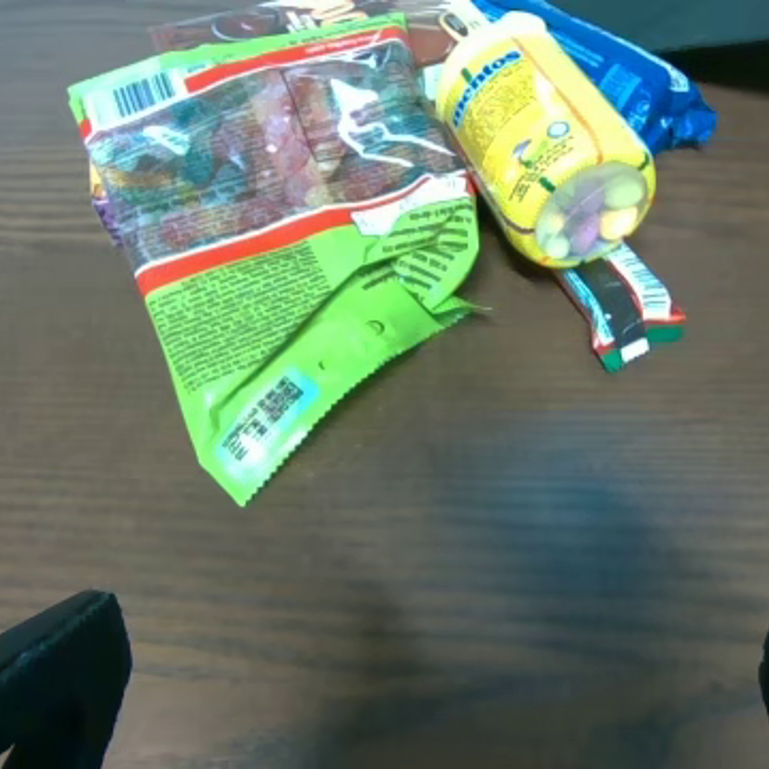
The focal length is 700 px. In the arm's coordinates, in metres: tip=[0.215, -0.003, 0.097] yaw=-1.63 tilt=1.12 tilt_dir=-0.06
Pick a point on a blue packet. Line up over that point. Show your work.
Blue packet: pixel (644, 86)
Where the gripper would land: below the picture
Error right in the picture ≈ 0.091 m
Error up in the picture ≈ 0.263 m
Picture right, in the arm's axes = (cos(yaw), sin(yaw)) = (cos(-1.63), sin(-1.63)) = (-0.059, -0.998)
Picture up, in the arm's axes = (-sin(yaw), cos(yaw)) = (0.998, -0.059)
Move = error right × picture right + error up × picture up = 0.091 × (-0.059, -0.998) + 0.263 × (0.998, -0.059) = (0.257, -0.106) m
New position = tip + move = (0.215, -0.003) + (0.257, -0.106) = (0.472, -0.109) m
Distance to move = √(0.257² + (-0.106)²) = 0.278 m
Lined up to begin with (within 0.02 m)? 0.278 ≥ 0.02, so no
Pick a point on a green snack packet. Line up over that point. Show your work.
Green snack packet: pixel (278, 171)
Where the gripper would land: below the picture
Error right in the picture ≈ -0.060 m
Error up in the picture ≈ 0.189 m
Picture right, in the arm's axes = (cos(yaw), sin(yaw)) = (cos(-1.63), sin(-1.63)) = (-0.059, -0.998)
Picture up, in the arm's axes = (-sin(yaw), cos(yaw)) = (0.998, -0.059)
Move = error right × picture right + error up × picture up = -0.060 × (-0.059, -0.998) + 0.189 × (0.998, -0.059) = (0.192, 0.049) m
New position = tip + move = (0.215, -0.003) + (0.192, 0.049) = (0.407, 0.046) m
Distance to move = √(0.192² + 0.049²) = 0.198 m
Lined up to begin with (within 0.02 m)? 0.198 ≥ 0.02, so no
